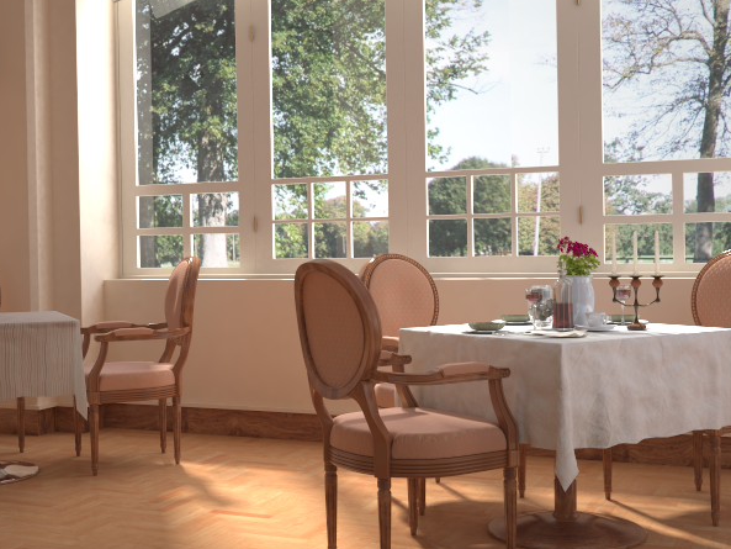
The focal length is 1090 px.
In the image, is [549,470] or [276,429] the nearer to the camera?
[549,470]

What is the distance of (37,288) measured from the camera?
18.4ft

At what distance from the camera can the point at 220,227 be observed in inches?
226

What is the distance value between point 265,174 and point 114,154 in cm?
94

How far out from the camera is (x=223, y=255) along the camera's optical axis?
5751 mm

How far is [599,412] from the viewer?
10.6 feet

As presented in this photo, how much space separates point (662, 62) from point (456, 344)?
81.4 inches

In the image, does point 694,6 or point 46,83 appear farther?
point 46,83

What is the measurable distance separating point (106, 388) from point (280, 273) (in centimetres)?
129

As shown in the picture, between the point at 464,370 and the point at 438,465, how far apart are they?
0.91 ft

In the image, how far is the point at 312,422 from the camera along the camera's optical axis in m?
5.41

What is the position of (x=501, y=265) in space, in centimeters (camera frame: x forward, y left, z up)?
(520, -63, 4)

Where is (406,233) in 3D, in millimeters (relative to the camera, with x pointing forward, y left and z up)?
(5364, -196, 199)

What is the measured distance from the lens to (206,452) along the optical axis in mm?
5151

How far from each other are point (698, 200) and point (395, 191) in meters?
1.40

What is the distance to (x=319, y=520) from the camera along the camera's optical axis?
3.88 m

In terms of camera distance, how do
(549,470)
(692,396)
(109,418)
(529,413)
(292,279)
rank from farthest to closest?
(109,418) > (292,279) > (549,470) > (692,396) > (529,413)

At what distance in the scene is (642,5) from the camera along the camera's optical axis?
493 cm

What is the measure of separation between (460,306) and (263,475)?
1223 mm

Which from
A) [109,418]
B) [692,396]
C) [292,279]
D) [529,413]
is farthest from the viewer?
[109,418]

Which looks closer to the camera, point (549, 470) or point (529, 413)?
point (529, 413)

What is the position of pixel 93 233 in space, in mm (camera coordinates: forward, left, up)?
(5763, 1459, 217)

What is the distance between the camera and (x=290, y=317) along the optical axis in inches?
214
